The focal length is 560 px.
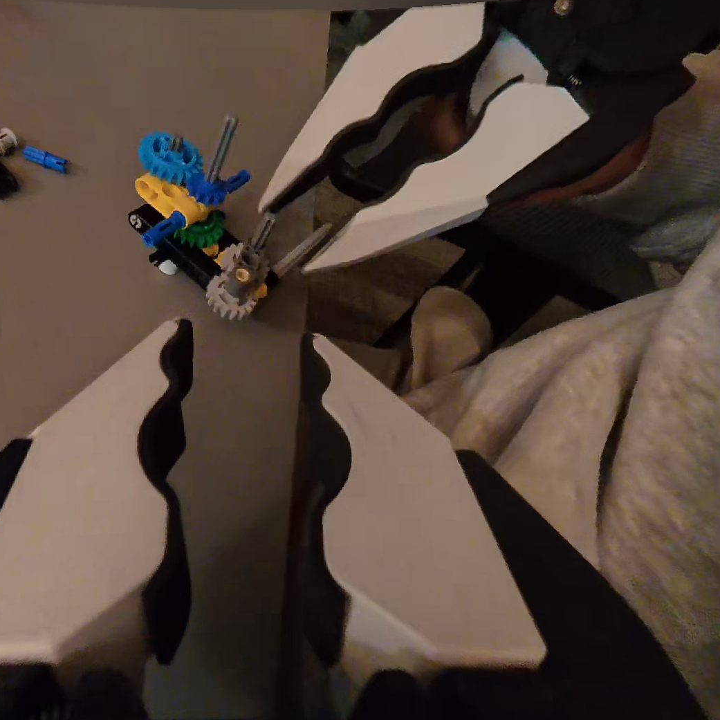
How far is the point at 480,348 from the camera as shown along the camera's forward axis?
1.039 feet

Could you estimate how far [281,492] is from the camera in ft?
0.599

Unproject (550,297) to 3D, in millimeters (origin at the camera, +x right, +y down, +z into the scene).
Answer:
(125, -42, 420)

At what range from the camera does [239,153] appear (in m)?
0.260

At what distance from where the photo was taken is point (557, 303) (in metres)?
0.430

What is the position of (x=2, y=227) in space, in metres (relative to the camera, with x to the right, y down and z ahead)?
(-0.125, -0.046, 0.176)

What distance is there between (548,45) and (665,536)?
0.161 metres

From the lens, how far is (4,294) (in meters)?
0.164

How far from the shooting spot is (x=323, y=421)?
4.13 inches

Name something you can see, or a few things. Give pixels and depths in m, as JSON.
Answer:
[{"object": "gear block", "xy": [179, 191], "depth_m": 0.184}, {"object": "sub-assembly", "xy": [236, 281], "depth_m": 0.179}]

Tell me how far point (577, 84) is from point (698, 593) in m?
0.157

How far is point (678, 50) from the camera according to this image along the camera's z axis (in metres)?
0.201

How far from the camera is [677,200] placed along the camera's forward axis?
0.323m

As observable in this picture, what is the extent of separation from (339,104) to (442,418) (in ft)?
0.400
